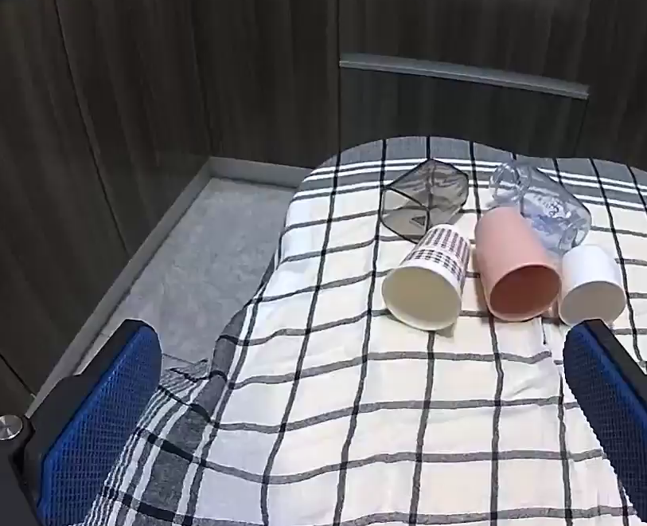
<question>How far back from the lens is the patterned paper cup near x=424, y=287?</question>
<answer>42.3 cm</answer>
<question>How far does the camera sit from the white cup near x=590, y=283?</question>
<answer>39.7 cm</answer>
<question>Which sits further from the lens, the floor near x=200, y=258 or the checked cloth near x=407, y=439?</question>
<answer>The floor</answer>
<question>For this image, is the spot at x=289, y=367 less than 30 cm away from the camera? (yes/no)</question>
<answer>No</answer>
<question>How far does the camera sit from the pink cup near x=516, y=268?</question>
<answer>40.9 cm</answer>
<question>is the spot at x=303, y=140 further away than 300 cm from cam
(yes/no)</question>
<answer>No</answer>
